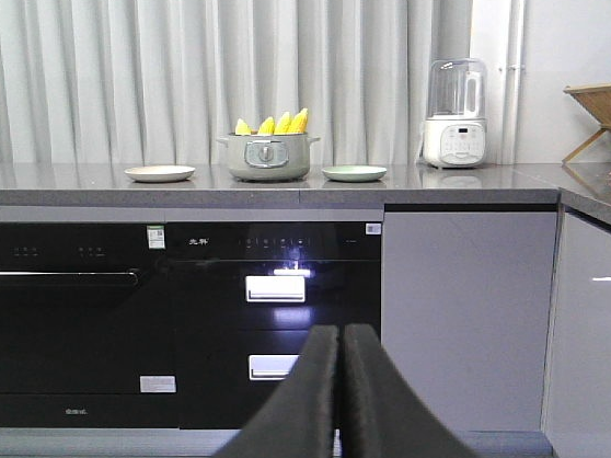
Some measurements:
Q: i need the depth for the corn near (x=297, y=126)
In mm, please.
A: Approximately 1630 millimeters.
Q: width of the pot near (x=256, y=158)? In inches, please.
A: Close to 5.0 inches.
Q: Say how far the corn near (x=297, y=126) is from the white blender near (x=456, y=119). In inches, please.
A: That's roughly 22.2 inches.
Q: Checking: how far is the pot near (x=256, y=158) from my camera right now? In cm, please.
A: That's 151.8 centimeters.
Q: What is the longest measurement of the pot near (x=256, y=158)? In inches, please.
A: I'd say 9.4 inches.
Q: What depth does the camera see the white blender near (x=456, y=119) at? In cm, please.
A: It's roughly 184.2 centimeters from the lens.
